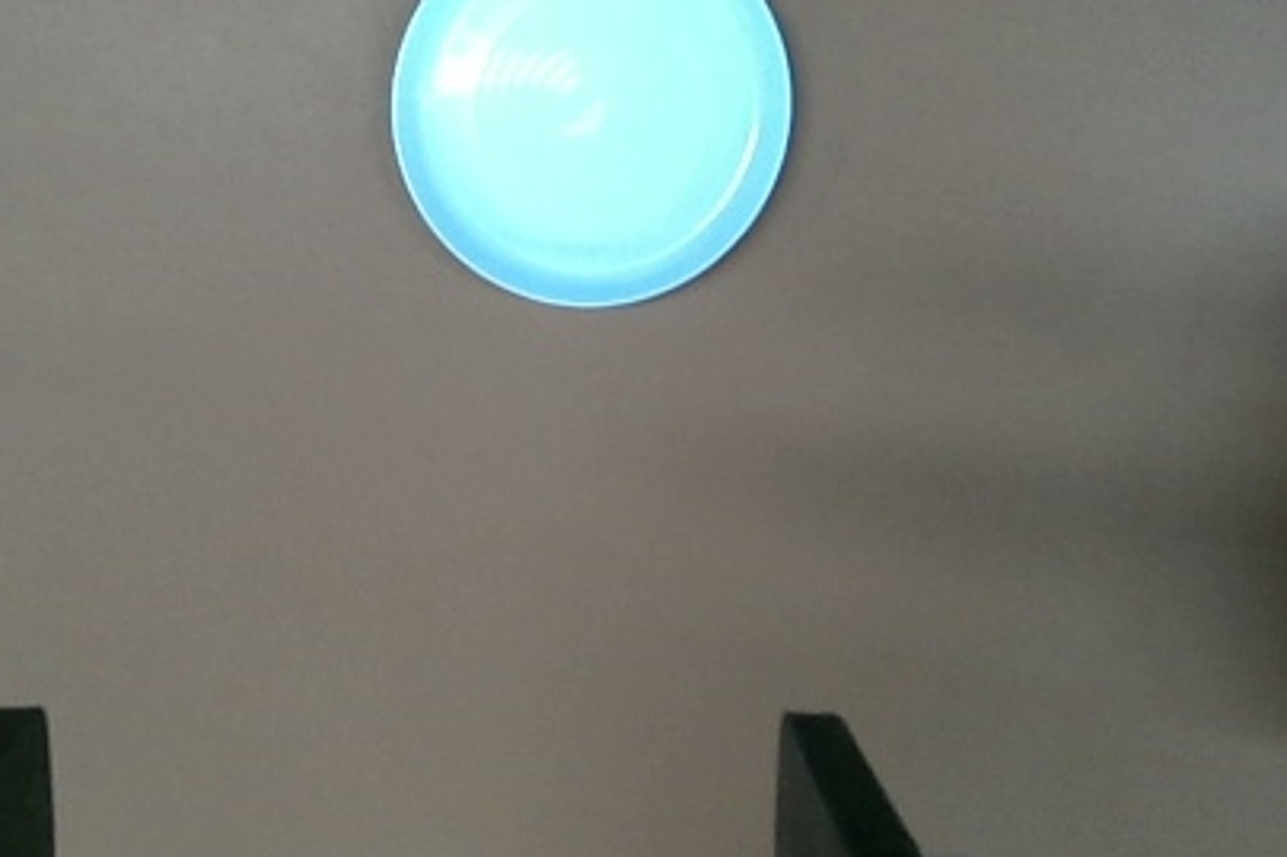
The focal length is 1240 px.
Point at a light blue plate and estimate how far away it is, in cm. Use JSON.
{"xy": [590, 109], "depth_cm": 58.5}
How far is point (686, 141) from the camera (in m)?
0.579
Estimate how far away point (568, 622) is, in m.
0.628
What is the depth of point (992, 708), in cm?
60.0
